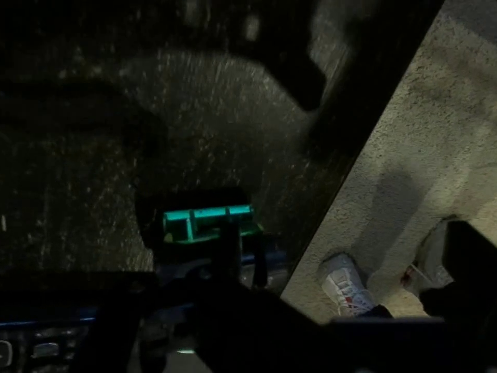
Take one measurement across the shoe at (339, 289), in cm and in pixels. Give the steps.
Real size ≈ 9.2 cm
Endpoints: (327, 295), (360, 279)
Size in pixels = √((360 − 327)² + (295 − 279)²) = 37 px
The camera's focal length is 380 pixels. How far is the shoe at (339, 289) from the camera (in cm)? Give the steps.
Distance = focal length × real size / size in pixels = 380 × 9.2 / 37 = 94.5 cm
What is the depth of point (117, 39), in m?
0.146
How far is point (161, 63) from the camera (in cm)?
15.7
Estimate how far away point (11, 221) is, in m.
0.179
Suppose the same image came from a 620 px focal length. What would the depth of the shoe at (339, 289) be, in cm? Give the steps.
Distance = focal length × real size / size in pixels = 620 × 9.2 / 37 = 154.2 cm
